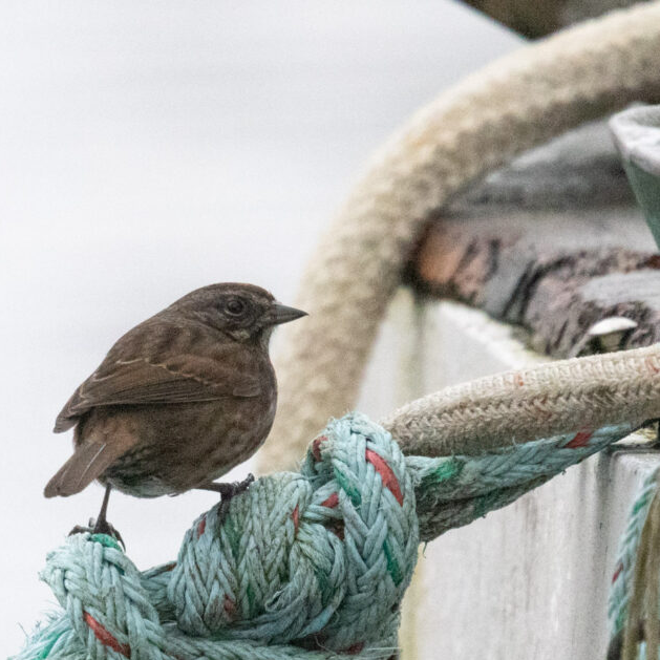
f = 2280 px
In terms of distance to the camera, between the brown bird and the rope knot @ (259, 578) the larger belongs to the brown bird.
